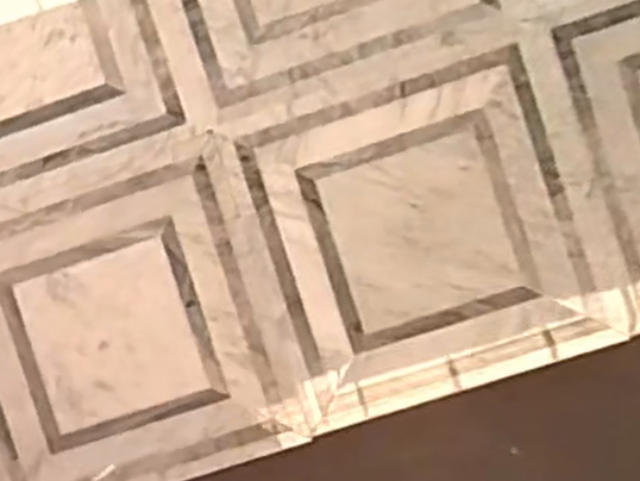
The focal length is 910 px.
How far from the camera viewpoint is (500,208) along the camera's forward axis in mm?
1157

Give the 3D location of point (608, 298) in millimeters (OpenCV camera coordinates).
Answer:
(334, 73, 1148)

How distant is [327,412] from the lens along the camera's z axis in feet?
3.642

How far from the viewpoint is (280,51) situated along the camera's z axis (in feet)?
3.782

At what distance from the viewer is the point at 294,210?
1.136 m

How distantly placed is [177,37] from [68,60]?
139 millimetres

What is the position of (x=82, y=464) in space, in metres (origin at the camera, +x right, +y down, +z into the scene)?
(-0.294, 0.279, 1.082)

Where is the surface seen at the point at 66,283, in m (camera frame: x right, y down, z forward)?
(-0.316, 0.053, 1.101)

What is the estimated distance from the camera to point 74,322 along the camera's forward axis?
109.9cm

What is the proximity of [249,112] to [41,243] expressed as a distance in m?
0.305

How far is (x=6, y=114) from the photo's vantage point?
3.649 feet

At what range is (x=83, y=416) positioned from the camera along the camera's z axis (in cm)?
108.5

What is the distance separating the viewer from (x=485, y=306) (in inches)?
44.80

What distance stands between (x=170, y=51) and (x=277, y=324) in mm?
362

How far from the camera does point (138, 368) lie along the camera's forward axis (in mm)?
1099

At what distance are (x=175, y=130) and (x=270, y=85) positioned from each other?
0.129 metres

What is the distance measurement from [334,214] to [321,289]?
3.70 inches

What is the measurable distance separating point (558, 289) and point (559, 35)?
30.4 cm
